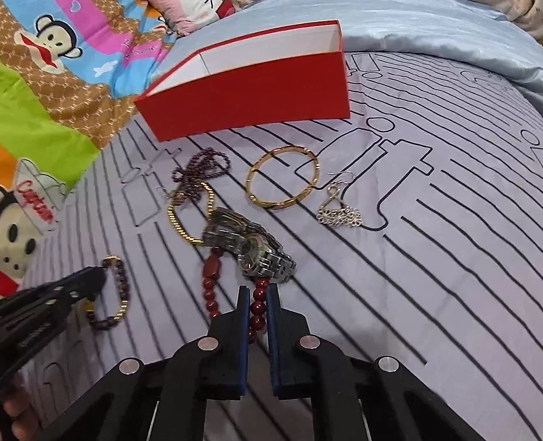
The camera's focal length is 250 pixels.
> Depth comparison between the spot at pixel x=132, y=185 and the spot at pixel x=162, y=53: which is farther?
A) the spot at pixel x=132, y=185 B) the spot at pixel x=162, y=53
B) the spot at pixel x=162, y=53
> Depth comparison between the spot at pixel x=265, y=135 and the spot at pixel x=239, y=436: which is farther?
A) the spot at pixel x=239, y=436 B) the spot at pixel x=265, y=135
B) the spot at pixel x=265, y=135
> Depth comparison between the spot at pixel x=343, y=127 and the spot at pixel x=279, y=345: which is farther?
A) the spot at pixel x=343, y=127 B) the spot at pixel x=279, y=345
A) the spot at pixel x=343, y=127
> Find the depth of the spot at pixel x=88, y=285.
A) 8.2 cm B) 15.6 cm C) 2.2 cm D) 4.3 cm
B) 15.6 cm
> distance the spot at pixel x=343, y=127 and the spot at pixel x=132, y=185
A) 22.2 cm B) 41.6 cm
A) 22.2 cm
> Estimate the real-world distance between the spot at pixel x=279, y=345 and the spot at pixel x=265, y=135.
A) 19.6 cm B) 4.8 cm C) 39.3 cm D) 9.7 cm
A) 19.6 cm
